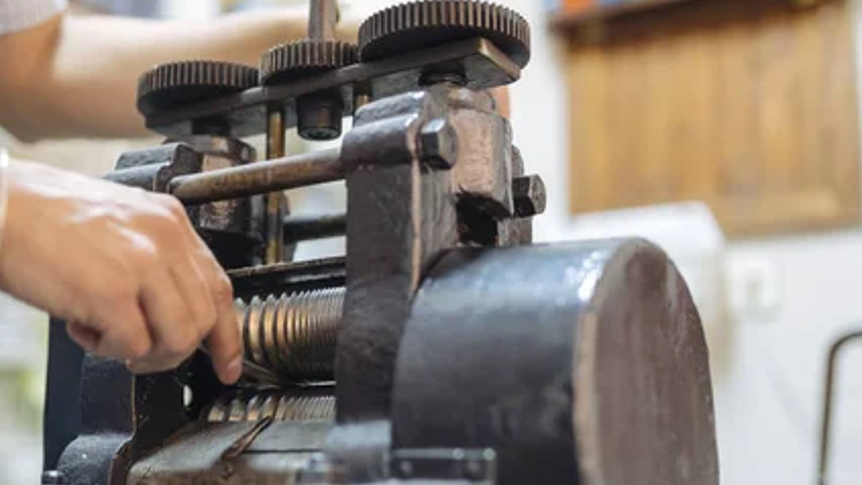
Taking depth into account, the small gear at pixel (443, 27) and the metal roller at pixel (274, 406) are 0.232 metres apart.
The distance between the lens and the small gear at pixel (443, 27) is 0.966 metres.
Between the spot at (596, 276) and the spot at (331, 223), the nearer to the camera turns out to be the spot at (596, 276).
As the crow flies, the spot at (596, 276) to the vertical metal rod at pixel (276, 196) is 0.303 metres.
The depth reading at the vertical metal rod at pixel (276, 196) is 1.123 metres.
